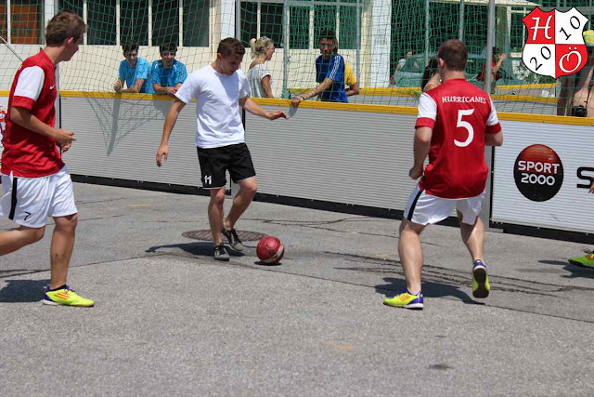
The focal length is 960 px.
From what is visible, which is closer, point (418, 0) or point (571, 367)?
point (571, 367)

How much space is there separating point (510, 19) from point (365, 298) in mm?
7035

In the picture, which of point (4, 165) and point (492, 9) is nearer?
point (4, 165)

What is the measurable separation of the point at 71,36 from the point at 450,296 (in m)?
3.26

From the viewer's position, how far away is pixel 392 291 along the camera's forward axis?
23.5 feet

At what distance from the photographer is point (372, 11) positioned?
1405 centimetres

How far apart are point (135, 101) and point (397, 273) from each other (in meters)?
6.62

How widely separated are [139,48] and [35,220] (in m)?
8.26

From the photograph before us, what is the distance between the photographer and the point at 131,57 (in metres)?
13.5

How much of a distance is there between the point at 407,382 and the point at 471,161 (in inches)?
85.3

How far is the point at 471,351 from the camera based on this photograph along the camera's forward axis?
18.3ft

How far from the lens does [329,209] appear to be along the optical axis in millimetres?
11695

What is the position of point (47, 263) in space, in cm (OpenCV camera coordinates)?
(-208, 54, 801)

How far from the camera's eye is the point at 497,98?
36.5ft

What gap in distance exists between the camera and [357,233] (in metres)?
10.0

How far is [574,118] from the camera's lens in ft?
31.8

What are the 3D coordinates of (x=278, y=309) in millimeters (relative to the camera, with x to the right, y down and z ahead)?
(-122, 747, 6504)

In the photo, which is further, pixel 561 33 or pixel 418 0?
pixel 418 0

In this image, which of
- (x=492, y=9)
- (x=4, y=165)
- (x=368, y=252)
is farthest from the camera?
(x=492, y=9)

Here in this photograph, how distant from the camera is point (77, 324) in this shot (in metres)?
6.00

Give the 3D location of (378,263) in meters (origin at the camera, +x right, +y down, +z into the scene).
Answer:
(0.71, 0.57, 8.37)

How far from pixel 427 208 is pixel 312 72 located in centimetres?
608

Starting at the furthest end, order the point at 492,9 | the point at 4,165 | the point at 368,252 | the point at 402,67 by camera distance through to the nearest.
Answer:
the point at 402,67
the point at 492,9
the point at 368,252
the point at 4,165
